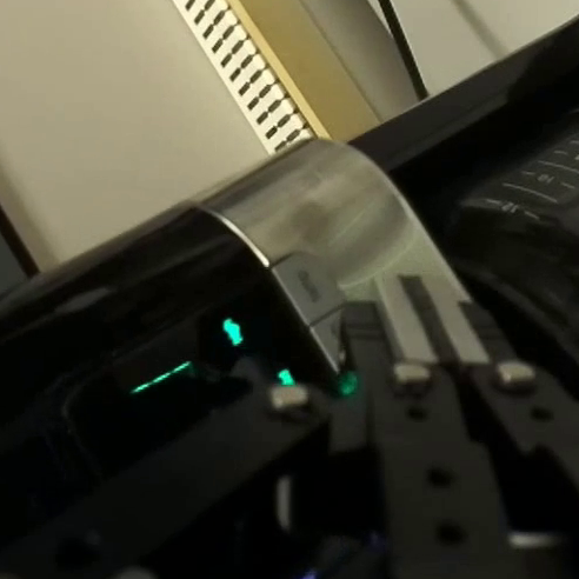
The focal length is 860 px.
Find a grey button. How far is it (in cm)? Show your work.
Pixel: (307, 286)
Endpoints: (288, 256), (326, 313)
Size in the image = √((326 − 288)² + (313 − 256)²) = 69 px
Real size ≈ 1.6 cm
Depth = focal length × real size / size in the image = 860 × 1.6 / 69 = 19.9 cm
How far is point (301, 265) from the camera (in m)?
0.204
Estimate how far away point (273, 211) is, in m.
0.215
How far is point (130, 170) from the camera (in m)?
0.638
